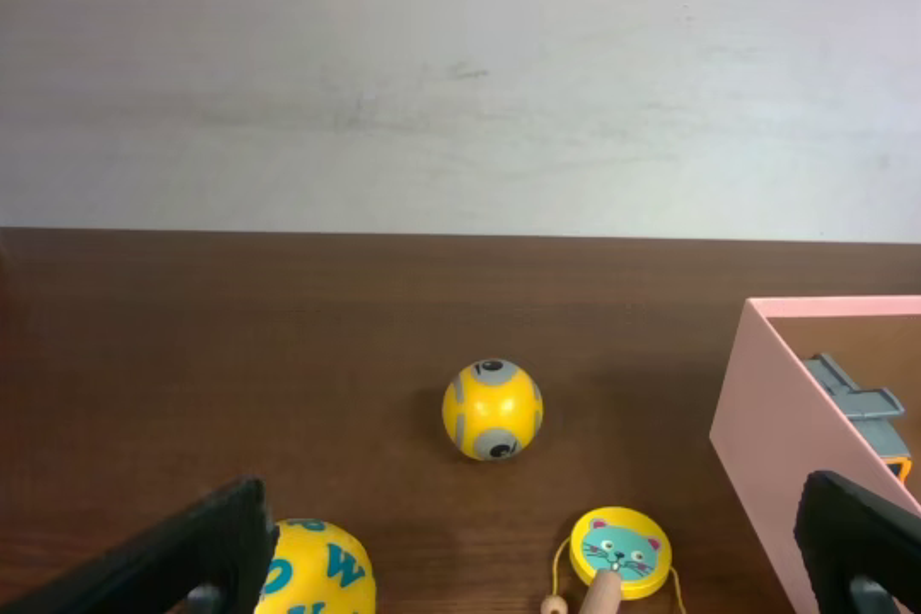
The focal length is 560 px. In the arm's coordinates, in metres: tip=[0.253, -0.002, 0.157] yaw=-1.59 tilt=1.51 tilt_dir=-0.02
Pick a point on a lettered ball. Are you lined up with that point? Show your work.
Lettered ball: pixel (492, 408)
Spot straight below the gripper: below the image
Error right in the image ~ -0.021 m
Error up in the image ~ 0.172 m
Image right, in the arm's axes = (cos(yaw), sin(yaw)) = (cos(-1.59), sin(-1.59)) = (-0.019, -1.000)
Image up, in the arm's axes = (-sin(yaw), cos(yaw)) = (1.000, -0.019)
Move = error right * image right + error up * image up = -0.021 * (-0.019, -1.000) + 0.172 * (1.000, -0.019) = (0.172, 0.018) m
New position = tip + move = (0.253, -0.002) + (0.172, 0.018) = (0.425, 0.016) m
Length of the move = sqrt(0.172**2 + 0.018**2) = 0.173 m
Lined up (within 0.02 m)? 0.173 >= 0.02, so no
